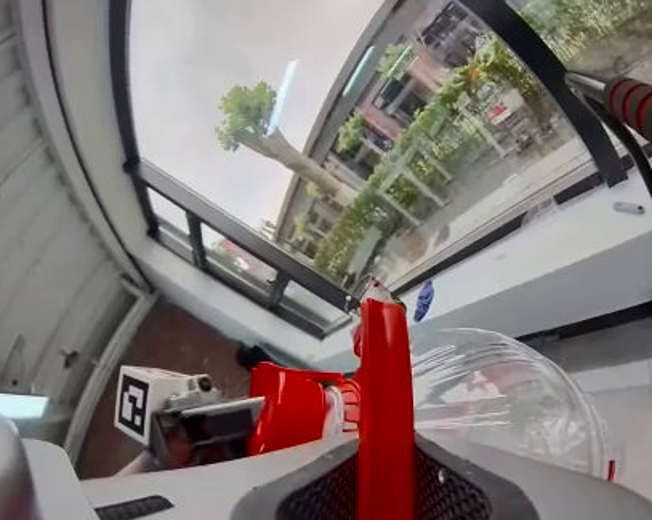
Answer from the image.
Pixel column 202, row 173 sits 1.61 metres from the camera.
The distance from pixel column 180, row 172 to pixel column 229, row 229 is 0.58 metres.
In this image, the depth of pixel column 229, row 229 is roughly 1.68 metres.
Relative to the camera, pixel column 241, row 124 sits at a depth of 1.20 metres.
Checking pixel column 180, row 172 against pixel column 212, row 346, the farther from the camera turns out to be pixel column 212, row 346.
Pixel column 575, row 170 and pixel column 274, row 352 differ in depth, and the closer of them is pixel column 575, row 170.
